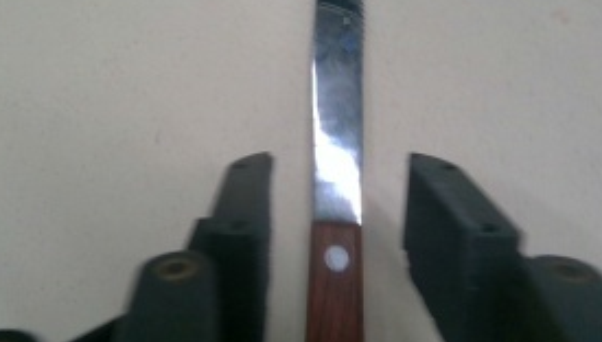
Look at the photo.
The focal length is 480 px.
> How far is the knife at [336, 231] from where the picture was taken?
Approximately 108 millimeters
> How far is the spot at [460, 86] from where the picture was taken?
Approximately 141 millimeters
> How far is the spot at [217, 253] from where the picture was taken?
Approximately 74 millimeters
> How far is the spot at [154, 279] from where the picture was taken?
Approximately 66 millimeters
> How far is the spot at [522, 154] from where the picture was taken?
Approximately 133 millimeters
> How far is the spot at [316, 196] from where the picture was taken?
Approximately 115 millimeters
